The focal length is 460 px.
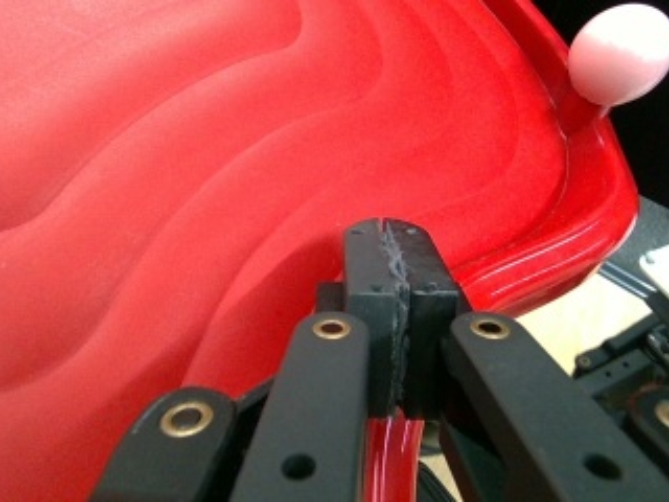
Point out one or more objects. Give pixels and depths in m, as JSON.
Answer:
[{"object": "pink knob", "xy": [621, 53], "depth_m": 0.143}]

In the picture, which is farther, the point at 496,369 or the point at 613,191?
the point at 613,191

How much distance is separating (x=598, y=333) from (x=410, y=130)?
17.30 inches

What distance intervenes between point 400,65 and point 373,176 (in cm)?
4.3

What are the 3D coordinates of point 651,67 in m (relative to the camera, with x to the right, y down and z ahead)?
(0.101, -0.058, 0.143)

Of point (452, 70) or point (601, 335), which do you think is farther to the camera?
point (601, 335)

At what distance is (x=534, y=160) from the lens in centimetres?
16.0

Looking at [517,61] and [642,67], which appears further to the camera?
[517,61]

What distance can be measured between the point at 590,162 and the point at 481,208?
0.047 metres

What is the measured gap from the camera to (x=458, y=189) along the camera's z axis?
0.147 m

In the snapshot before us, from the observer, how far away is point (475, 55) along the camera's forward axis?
165mm

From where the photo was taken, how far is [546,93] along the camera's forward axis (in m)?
0.172

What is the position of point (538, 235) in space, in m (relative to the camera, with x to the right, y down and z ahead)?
(0.063, -0.005, 0.139)

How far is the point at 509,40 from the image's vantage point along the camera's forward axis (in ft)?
0.565

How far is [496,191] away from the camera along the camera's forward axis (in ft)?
0.493

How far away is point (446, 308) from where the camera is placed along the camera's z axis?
0.261ft

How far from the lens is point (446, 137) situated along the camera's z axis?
0.499 feet

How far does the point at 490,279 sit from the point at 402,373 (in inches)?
2.01
